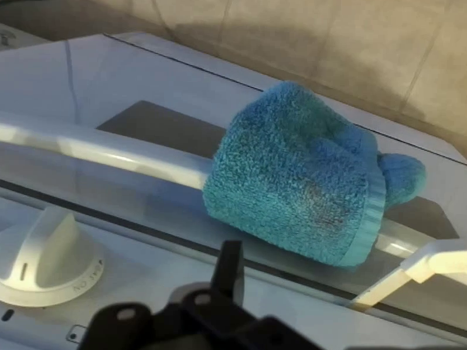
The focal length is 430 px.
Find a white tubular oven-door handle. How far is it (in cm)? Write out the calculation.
Location: (136, 157)
Edge pixels: (51, 151), (57, 122)
Span in pixels = √((57 − 51)² + (151 − 122)²) = 30 px
True span ≈ 2.0 cm
Distance from the camera = focal length × true span ÷ span in pixels = 430 × 2.0 ÷ 30 = 28.7 cm
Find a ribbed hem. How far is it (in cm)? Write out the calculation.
Location: (373, 216)
Edge pixels: (351, 266), (382, 175)
Span in pixels = √((382 − 351)² + (266 − 175)²) = 96 px
True span ≈ 6.6 cm
Distance from the camera = focal length × true span ÷ span in pixels = 430 × 6.6 ÷ 96 = 29.6 cm
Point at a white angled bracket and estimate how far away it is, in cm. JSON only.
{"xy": [437, 258], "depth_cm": 24.6}
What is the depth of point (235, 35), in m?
0.959
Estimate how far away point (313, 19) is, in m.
0.928
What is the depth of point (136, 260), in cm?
25.3
